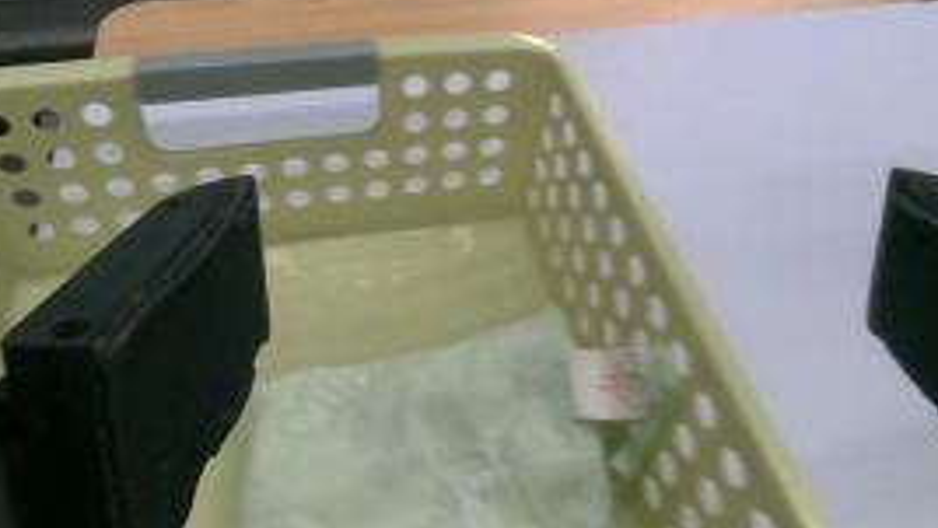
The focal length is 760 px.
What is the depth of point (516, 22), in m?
0.465
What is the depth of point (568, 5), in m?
0.485
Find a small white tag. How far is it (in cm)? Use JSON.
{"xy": [607, 368], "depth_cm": 22.4}
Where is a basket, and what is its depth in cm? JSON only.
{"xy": [432, 145], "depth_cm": 28.8}
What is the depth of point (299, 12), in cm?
45.4
